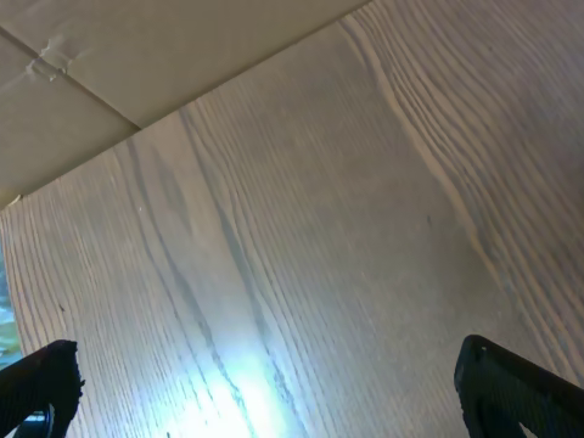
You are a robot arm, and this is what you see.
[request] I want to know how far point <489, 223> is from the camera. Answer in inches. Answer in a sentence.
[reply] In camera coordinates, point <489, 223> has a depth of 13.3 inches.
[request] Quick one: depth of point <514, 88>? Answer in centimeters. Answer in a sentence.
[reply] Point <514, 88> has a depth from the camera of 35.8 centimeters.
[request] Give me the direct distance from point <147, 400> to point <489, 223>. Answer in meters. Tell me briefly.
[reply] Straight-line distance, point <147, 400> to point <489, 223>: 0.339 meters.
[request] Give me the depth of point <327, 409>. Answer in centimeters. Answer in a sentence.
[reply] Point <327, 409> lies at roughly 32.7 centimeters from the camera.
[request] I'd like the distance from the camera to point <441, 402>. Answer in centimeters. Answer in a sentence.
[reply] Point <441, 402> lies at roughly 31.4 centimeters from the camera.
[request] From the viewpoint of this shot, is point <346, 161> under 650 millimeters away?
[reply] yes
